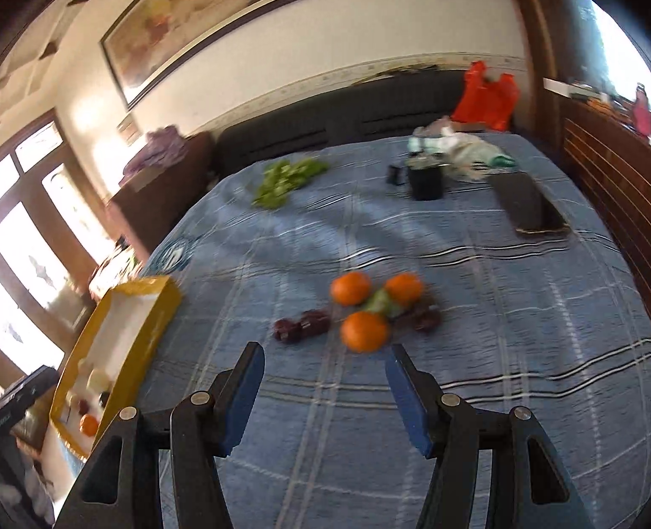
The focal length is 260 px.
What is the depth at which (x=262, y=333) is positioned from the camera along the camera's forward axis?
27.3 centimetres

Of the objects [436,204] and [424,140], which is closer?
[436,204]

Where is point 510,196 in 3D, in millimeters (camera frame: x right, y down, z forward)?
(259, -100, 288)

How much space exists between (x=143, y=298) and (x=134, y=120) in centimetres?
243.7

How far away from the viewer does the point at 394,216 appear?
13.12 inches

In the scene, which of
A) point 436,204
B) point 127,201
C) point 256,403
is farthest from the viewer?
point 127,201

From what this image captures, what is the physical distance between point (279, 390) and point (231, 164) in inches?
68.44

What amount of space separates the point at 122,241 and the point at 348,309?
2.805 meters

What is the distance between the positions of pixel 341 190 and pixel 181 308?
1.100 feet

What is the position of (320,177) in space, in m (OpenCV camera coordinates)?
(-0.010, -0.186, 0.533)

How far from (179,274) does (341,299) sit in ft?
1.133

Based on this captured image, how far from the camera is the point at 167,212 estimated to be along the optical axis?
4.533 ft

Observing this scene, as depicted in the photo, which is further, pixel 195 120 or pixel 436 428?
pixel 195 120

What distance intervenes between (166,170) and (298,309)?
1.571m

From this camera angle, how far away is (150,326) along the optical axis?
0.978 feet

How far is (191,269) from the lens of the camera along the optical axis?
431 millimetres

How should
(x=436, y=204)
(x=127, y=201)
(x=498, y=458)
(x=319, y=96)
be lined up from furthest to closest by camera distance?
1. (x=319, y=96)
2. (x=127, y=201)
3. (x=436, y=204)
4. (x=498, y=458)

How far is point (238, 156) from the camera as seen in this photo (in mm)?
1590

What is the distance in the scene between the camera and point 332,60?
1.260 metres

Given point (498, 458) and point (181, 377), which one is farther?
point (181, 377)

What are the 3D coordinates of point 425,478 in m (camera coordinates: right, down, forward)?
(0.070, 0.146, 0.123)

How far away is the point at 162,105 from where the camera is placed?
1.585 meters

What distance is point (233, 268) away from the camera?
378mm
